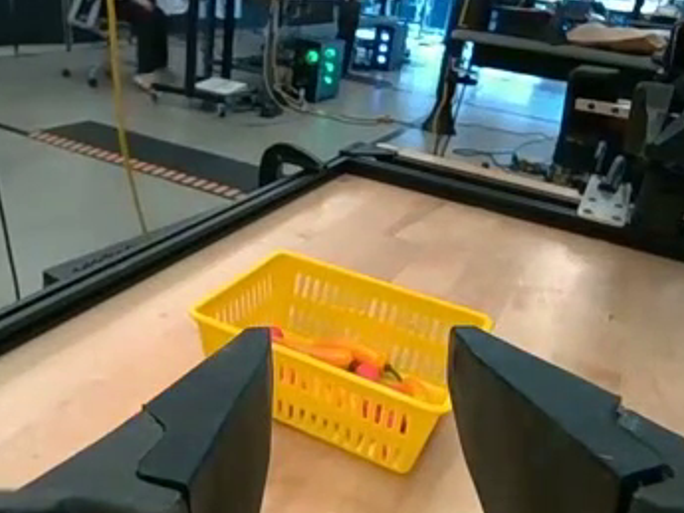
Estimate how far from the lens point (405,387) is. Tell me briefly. I'd say 396 mm.
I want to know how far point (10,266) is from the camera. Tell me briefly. Maybe 2020 mm.
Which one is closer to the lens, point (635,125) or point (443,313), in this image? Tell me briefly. That's point (443,313).
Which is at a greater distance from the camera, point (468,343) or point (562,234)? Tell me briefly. Point (562,234) lies farther out.
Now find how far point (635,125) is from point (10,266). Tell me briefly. 1988 mm or so.
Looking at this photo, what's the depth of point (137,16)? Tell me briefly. Close to 4263 mm.
